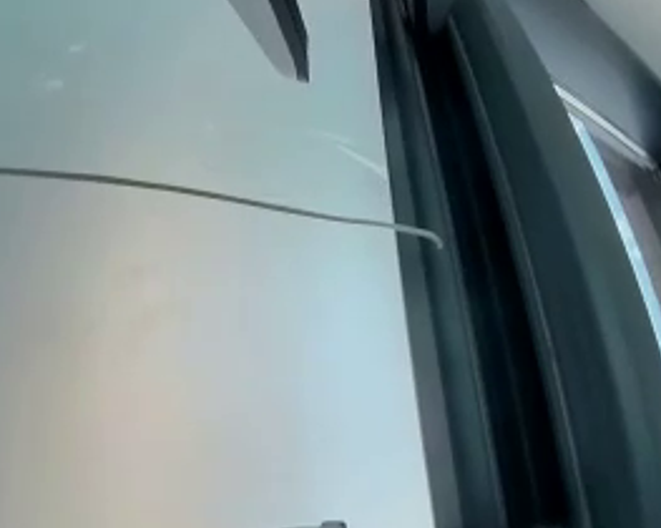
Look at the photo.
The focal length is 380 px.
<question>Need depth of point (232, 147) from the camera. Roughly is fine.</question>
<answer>The camera is 22cm from point (232, 147).</answer>
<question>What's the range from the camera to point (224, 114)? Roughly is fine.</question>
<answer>Maybe 23cm.</answer>
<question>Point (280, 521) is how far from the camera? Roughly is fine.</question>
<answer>Close to 13cm.</answer>
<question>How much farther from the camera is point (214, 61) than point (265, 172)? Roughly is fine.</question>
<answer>It's 3cm farther away.</answer>
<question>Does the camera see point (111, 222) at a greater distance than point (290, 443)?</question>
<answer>yes</answer>
